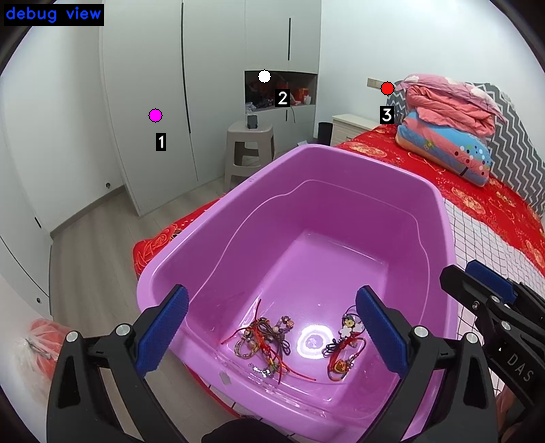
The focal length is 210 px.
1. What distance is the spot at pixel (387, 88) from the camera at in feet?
4.6 ft.
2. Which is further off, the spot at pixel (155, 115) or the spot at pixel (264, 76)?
The spot at pixel (264, 76).
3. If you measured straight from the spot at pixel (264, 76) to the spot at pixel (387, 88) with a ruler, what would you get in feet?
4.2 ft.
